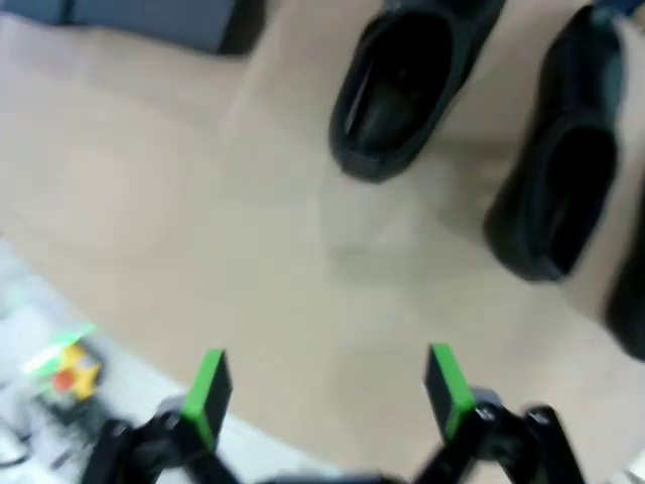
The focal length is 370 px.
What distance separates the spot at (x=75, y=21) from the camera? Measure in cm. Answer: It's roughly 27.2 centimeters from the lens.
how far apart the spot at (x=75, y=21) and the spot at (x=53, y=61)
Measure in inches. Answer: About 4.9 inches.
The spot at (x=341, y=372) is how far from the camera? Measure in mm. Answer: The depth is 358 millimeters.
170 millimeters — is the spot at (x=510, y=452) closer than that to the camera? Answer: Yes
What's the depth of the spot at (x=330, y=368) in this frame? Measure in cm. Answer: Estimated at 35.9 centimeters.
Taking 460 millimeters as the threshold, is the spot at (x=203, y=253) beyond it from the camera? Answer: No
